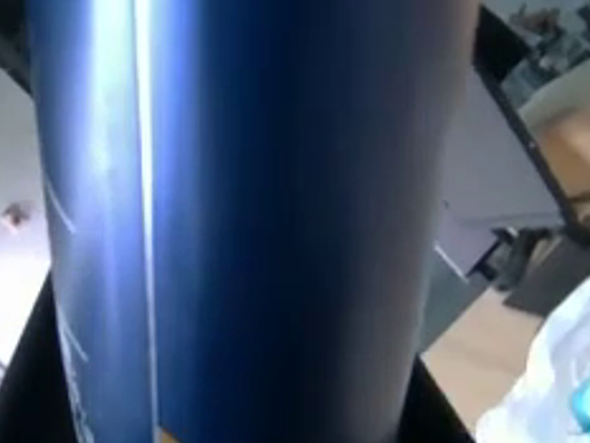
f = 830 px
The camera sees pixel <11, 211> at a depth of 371 cm.
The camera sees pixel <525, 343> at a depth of 114 cm.
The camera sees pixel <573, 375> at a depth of 75 cm.
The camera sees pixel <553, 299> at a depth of 117 cm.
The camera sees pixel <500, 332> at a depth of 126 cm.
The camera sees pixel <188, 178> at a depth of 5 cm.
